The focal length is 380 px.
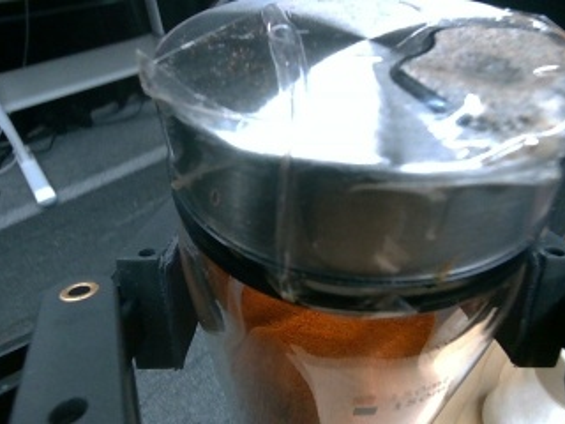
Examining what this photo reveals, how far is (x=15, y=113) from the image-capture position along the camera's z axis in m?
1.782

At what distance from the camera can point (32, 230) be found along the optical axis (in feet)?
4.564

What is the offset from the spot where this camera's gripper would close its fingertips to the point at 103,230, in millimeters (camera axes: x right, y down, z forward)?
(-643, 63, 1262)

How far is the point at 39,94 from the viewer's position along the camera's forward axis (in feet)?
5.411

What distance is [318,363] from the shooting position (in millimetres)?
75

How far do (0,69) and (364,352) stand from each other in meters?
2.109

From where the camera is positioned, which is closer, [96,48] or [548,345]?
[548,345]

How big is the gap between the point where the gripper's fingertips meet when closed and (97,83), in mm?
1934

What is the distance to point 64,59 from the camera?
174.4cm

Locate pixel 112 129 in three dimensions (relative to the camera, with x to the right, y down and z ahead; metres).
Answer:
(-0.836, -0.404, 1.921)

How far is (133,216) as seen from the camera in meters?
1.426

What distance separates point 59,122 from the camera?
77.15 inches

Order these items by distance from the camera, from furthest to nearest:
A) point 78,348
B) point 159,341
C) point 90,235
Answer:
point 90,235 > point 159,341 > point 78,348

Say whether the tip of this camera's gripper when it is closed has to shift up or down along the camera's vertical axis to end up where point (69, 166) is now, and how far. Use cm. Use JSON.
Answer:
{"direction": "up", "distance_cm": 19.6}

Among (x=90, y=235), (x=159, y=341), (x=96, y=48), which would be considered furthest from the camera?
(x=96, y=48)

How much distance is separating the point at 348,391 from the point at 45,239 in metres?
1.521

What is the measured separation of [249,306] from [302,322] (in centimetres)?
1.1

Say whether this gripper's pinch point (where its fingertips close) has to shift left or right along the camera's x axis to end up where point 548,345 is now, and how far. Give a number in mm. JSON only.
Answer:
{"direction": "right", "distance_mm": 43}

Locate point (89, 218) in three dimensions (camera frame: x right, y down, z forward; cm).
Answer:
(-70.2, 2.3, 142.6)

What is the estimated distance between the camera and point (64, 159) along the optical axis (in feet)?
5.686

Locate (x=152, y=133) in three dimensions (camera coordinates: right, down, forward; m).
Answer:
(-0.624, -0.379, 1.880)

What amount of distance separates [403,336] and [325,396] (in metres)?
0.022

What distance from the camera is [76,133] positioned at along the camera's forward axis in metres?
1.911

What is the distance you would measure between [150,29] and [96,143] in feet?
2.111

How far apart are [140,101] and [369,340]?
89.67 inches

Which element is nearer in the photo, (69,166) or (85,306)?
(85,306)

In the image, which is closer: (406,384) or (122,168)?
(406,384)
